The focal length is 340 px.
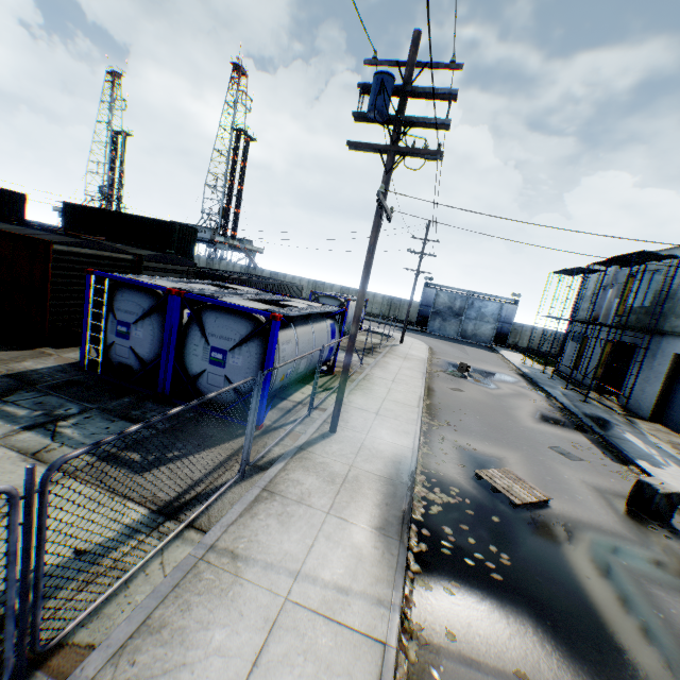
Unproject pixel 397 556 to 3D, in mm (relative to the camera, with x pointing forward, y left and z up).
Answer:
(5539, -943, -3522)

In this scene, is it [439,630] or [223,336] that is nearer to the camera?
[439,630]

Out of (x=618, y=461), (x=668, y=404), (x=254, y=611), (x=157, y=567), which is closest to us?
(x=254, y=611)

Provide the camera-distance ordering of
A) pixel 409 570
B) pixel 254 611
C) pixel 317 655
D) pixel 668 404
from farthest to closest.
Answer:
pixel 668 404 > pixel 409 570 > pixel 254 611 > pixel 317 655

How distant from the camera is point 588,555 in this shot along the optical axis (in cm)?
686

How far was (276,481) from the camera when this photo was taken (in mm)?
6805

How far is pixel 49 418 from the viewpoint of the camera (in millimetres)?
7375

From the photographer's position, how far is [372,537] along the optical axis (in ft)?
19.2

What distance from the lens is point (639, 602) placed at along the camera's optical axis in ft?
19.3

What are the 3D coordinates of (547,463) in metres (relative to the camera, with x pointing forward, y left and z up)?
(10.89, -6.65, -3.96)

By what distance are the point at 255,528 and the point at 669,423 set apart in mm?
22387

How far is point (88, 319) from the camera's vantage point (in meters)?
9.86

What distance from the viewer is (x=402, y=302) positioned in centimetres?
4556

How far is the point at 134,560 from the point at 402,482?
523 cm

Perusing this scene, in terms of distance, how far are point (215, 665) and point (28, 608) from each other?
1.87 meters

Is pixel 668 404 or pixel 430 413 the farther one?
pixel 668 404

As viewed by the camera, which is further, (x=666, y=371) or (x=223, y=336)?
(x=666, y=371)

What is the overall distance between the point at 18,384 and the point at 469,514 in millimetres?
11282

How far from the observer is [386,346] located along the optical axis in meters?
25.4

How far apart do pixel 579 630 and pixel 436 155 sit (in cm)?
917

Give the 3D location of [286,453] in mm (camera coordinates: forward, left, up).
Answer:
(7938, 1253, -2642)

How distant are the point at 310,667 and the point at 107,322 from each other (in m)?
9.57

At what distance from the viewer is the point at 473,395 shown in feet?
57.0
